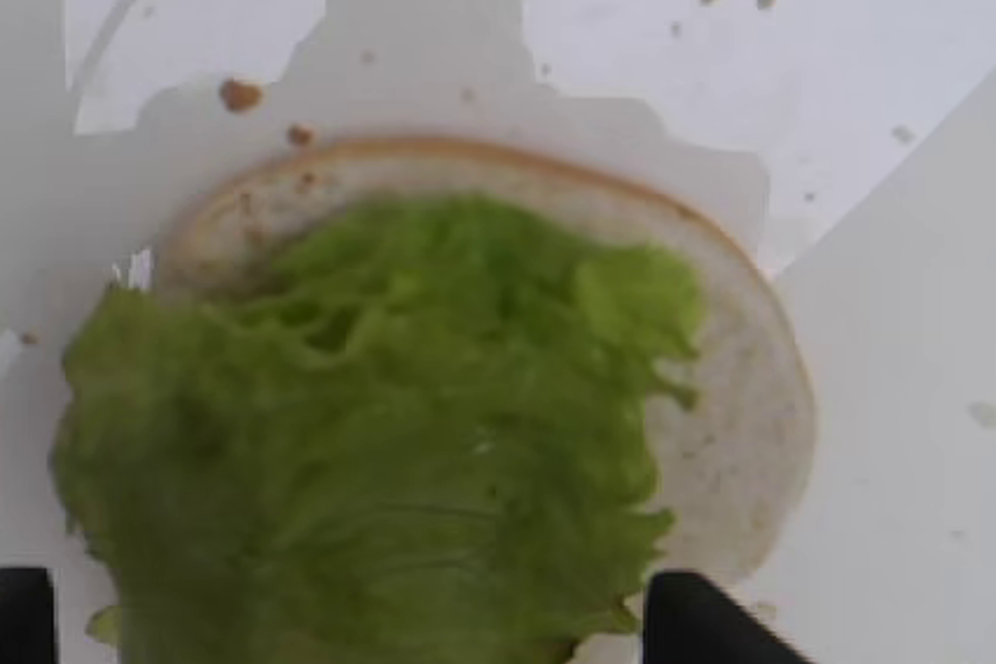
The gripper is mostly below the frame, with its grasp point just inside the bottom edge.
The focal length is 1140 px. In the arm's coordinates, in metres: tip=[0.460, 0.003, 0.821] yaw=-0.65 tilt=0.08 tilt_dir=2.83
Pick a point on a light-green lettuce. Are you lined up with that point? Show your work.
Light-green lettuce: pixel (370, 524)
Where the gripper would land: (357, 596)
Gap right in the image ~ 0.001 m
Gap up in the image ~ 0.008 m
Image right, in the arm's axes = (cos(yaw), sin(yaw)) = (cos(-0.65), sin(-0.65)) = (0.796, -0.605)
Image up, in the arm's axes = (-sin(yaw), cos(yaw)) = (0.605, 0.796)
Move = gap right * image right + gap up * image up = 0.001 * (0.796, -0.605) + 0.008 * (0.605, 0.796) = (0.006, 0.006) m
New position = tip + move = (0.460, 0.003) + (0.006, 0.006) = (0.466, 0.009) m
Length of the move = sqrt(0.006**2 + 0.006**2) = 0.008 m
Lined up (within 0.02 m)? 0.008 < 0.02, so yes
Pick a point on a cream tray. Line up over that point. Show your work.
Cream tray: pixel (908, 104)
Where the gripper would land: (357, 596)
Gap right in the image ~ 0.062 m
Gap up in the image ~ 0.050 m
Image right, in the arm's axes = (cos(yaw), sin(yaw)) = (cos(-0.65), sin(-0.65)) = (0.796, -0.605)
Image up, in the arm's axes = (-sin(yaw), cos(yaw)) = (0.605, 0.796)
Move = gap right * image right + gap up * image up = 0.062 * (0.796, -0.605) + 0.050 * (0.605, 0.796) = (0.080, 0.002) m
New position = tip + move = (0.460, 0.003) + (0.080, 0.002) = (0.540, 0.005) m
Length of the move = sqrt(0.080**2 + 0.002**2) = 0.080 m
Lined up already (within 0.02 m)? 0.080 >= 0.02, so no
